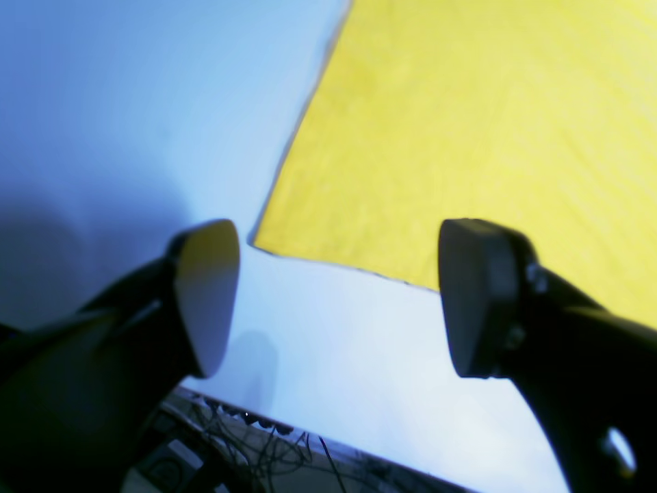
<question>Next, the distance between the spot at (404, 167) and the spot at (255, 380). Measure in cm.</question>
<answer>approximately 15.6 cm</answer>
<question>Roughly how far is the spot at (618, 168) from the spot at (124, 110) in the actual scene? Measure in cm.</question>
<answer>approximately 34.5 cm</answer>
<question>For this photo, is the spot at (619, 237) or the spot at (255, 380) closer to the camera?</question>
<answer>the spot at (255, 380)</answer>
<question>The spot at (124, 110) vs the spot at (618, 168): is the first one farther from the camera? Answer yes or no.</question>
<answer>no</answer>
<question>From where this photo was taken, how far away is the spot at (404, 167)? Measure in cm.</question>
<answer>approximately 24.1 cm</answer>
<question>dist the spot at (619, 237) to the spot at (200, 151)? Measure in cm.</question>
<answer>approximately 29.2 cm</answer>
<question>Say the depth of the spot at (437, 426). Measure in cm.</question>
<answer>approximately 20.3 cm</answer>
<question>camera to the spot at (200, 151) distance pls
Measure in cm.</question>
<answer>approximately 22.5 cm</answer>
